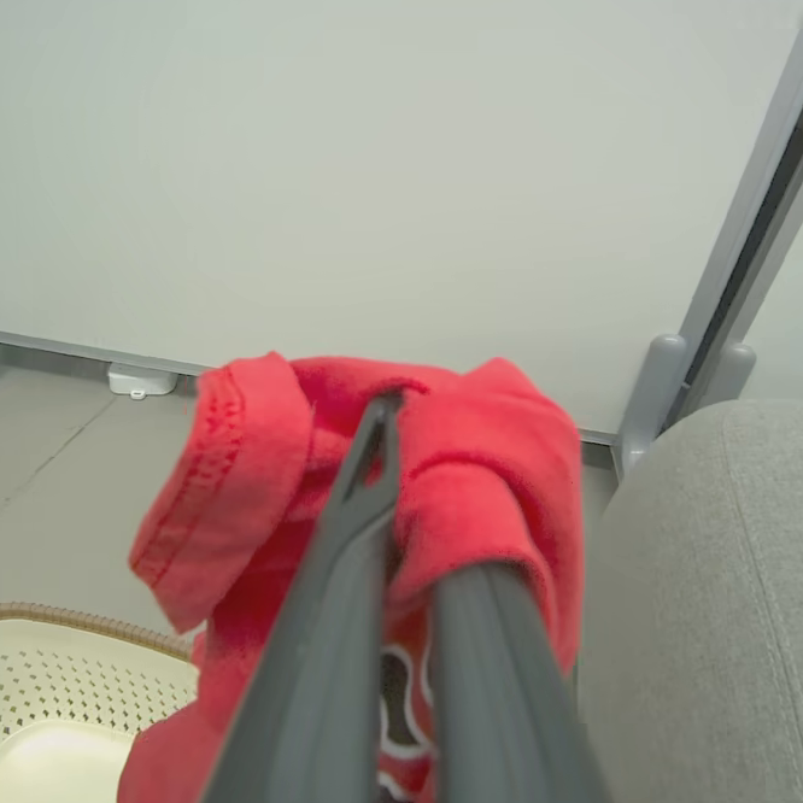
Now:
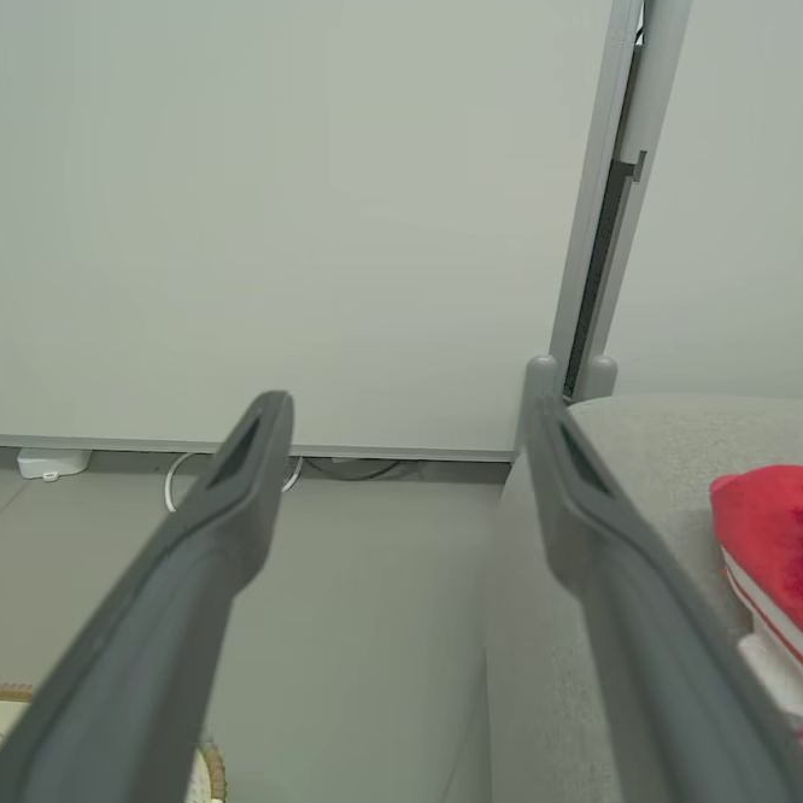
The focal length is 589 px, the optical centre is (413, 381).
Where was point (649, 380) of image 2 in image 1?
[790, 376]
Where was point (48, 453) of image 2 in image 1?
[137, 372]
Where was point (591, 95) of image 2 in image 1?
[790, 36]
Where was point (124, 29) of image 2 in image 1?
out of view
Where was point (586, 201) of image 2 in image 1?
[758, 164]
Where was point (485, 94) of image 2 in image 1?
[661, 23]
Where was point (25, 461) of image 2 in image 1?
[115, 376]
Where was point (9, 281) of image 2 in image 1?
[114, 191]
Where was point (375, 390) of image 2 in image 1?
[477, 349]
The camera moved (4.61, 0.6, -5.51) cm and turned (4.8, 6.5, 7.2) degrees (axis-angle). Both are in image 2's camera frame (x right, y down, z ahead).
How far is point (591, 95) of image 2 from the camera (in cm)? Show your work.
Same point in image 1: (790, 36)
Lens distortion: too large to triangulate
Depth by eye: about 61.2 cm
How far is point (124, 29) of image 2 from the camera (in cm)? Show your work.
Same point in image 1: out of view, so can't triangulate
Depth by eye: about 57.7 cm
